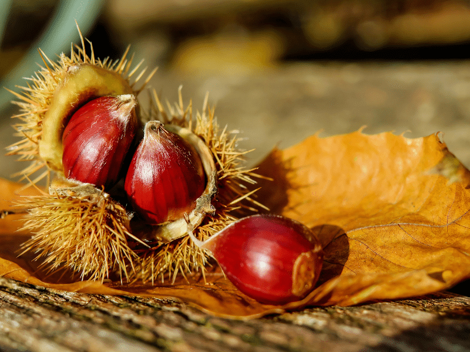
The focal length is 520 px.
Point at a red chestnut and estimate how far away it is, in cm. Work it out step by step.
Position in the image: (268, 257)
Opposite edges: (189, 233), (318, 272)
Size in the image = √((318 - 189)² + (272 - 233)²) = 135 px
Actual size ≈ 3.5 cm
Distance from the camera = focal length × actual size / size in the image = 520 × 3.5 / 135 = 13.5 cm
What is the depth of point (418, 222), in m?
0.150
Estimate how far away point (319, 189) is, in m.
0.183
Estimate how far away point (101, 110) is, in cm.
15.2
